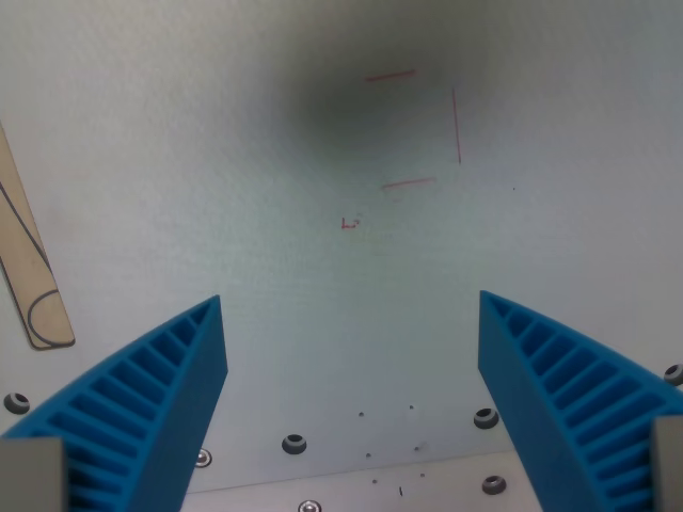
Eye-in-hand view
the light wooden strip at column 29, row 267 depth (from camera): 42.3cm
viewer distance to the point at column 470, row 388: 46.9cm
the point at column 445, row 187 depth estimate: 40.5cm
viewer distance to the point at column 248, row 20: 36.3cm
